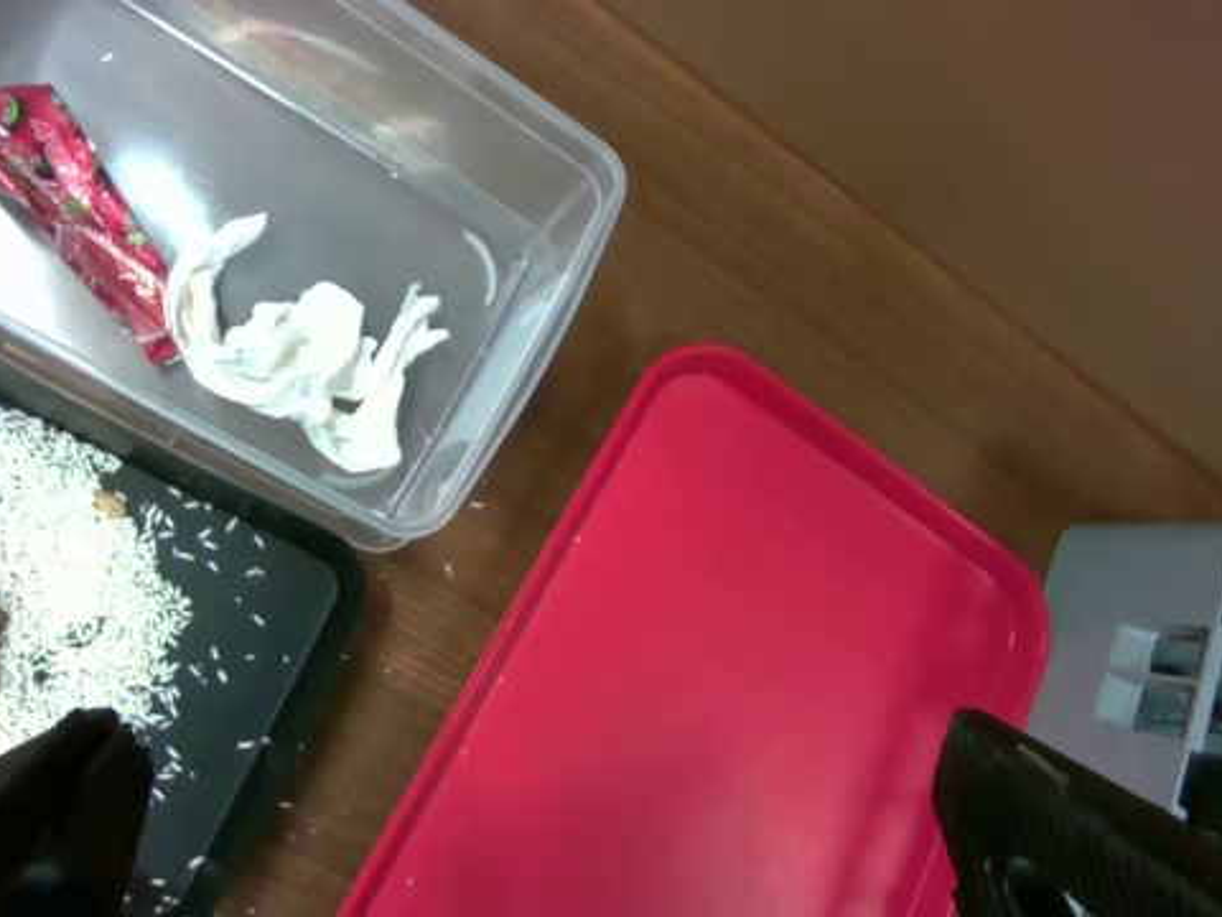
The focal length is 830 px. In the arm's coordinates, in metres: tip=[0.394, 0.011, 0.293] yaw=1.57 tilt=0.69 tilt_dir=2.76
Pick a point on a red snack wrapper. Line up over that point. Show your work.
Red snack wrapper: at (11, 128)
Spot straight below the gripper: (342, 645)
Gap right in the picture ≈ -0.152 m
Gap up in the picture ≈ 0.216 m
Picture right, in the arm's axes = (cos(yaw), sin(yaw)) = (cos(1.57), sin(1.57)) = (0.001, 1.000)
Picture up, in the arm's axes = (-sin(yaw), cos(yaw)) = (-1.000, 0.001)
Move = gap right * picture right + gap up * picture up = -0.152 * (0.001, 1.000) + 0.216 * (-1.000, 0.001) = (-0.216, -0.152) m
Target = tip + move = (0.394, 0.011) + (-0.216, -0.152) = (0.178, -0.141) m
Length of the move = sqrt((-0.216)^2 + (-0.152)^2) = 0.264 m
Already lined up (within 0.02 m)? 0.264 >= 0.02, so no
